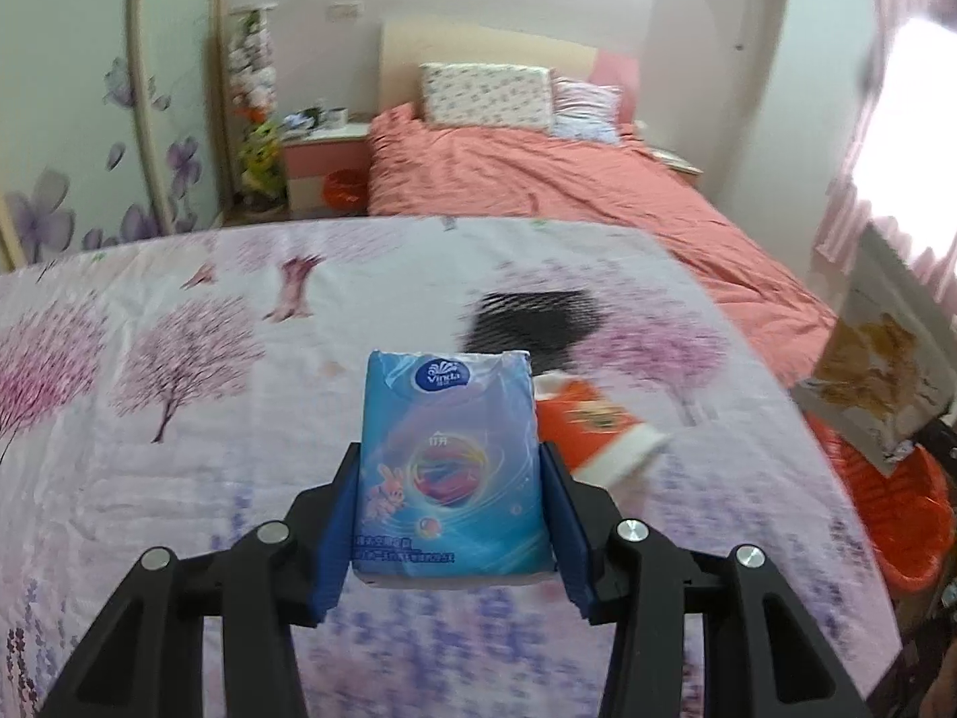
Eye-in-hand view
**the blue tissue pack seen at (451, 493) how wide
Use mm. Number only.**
47

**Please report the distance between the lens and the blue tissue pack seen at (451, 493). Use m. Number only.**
0.101

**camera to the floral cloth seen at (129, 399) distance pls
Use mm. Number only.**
229

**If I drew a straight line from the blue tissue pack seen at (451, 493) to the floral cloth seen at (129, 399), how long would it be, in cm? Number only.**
26.6

